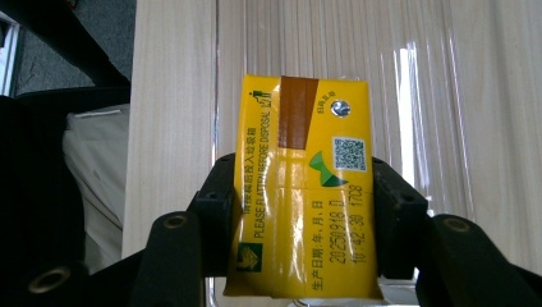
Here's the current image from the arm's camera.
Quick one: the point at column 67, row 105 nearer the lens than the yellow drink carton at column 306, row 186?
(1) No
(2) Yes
1
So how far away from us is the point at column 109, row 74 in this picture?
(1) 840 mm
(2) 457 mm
2
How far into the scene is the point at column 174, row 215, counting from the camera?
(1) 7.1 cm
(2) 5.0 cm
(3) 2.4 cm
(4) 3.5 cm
1
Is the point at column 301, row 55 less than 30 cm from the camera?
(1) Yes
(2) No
1
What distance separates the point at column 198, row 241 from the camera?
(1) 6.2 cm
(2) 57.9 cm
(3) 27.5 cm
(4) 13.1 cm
1
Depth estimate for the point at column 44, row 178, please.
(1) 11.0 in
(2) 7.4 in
1
